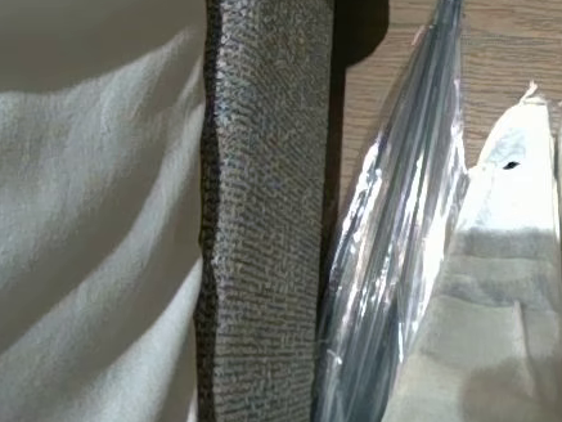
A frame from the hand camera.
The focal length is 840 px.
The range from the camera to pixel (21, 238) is 228 millimeters.
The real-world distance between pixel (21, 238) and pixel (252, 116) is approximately 163 millimeters.
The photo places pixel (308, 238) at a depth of 491 millimeters.
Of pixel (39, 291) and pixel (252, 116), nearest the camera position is pixel (39, 291).
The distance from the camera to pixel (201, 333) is 343 millimeters.
